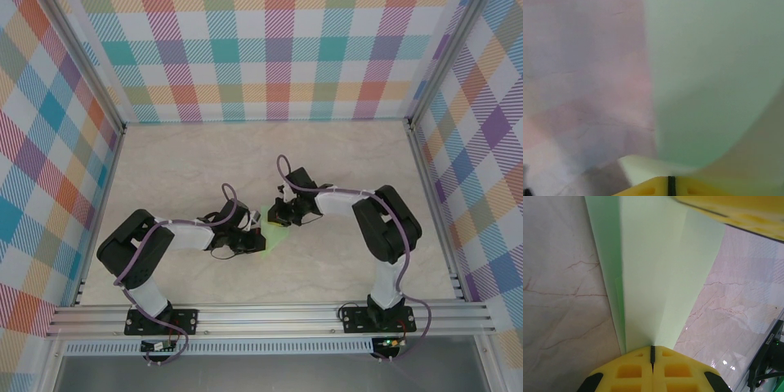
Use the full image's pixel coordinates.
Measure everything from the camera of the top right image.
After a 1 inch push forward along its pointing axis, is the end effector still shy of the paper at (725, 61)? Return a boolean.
False
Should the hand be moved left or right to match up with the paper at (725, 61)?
Right.
